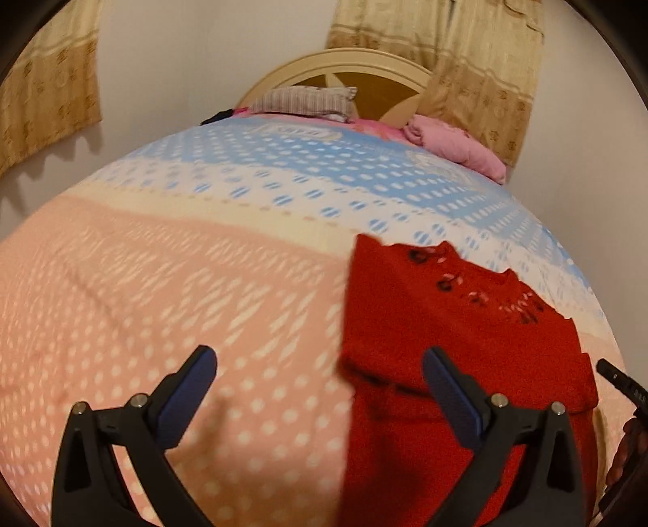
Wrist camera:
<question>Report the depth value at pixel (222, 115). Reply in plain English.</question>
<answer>The range from the camera to pixel (222, 115) is 1.414 meters.</answer>
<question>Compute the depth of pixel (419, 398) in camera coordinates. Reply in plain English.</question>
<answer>The camera depth at pixel (419, 398) is 0.156 meters.</answer>
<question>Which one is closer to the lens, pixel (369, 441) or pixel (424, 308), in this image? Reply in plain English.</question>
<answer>In this photo, of pixel (369, 441) and pixel (424, 308), the one closer to the camera is pixel (369, 441).</answer>
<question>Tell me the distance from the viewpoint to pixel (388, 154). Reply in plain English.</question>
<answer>Seen from the camera, pixel (388, 154) lies at a depth of 0.738 meters.</answer>
